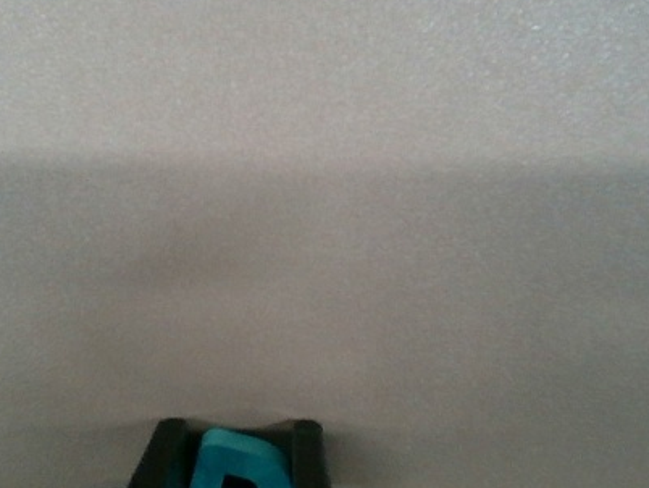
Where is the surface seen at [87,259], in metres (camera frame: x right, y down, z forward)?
(-0.055, 0.004, 0.142)

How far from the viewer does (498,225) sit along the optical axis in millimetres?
148

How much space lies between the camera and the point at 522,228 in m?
0.15

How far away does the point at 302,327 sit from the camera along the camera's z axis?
0.15 m

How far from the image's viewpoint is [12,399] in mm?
147

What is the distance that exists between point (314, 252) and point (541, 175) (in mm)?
55

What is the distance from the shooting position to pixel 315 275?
5.78 inches

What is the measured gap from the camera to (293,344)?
0.492 feet

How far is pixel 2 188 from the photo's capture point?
13.7 centimetres

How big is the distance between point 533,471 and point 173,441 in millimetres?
90

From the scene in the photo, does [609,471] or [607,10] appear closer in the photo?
[607,10]

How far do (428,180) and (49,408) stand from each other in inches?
4.18

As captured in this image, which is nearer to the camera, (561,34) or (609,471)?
(561,34)

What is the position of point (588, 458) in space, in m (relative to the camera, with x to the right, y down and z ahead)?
(0.066, 0.054, 0.162)

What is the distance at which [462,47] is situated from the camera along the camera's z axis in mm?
139

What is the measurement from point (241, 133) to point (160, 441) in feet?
0.24

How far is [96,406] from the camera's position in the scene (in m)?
0.15

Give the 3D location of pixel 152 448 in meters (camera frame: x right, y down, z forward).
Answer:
(-0.040, 0.047, 0.142)

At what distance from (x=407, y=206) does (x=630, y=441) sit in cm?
8.4

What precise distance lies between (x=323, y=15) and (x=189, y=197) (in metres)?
0.05
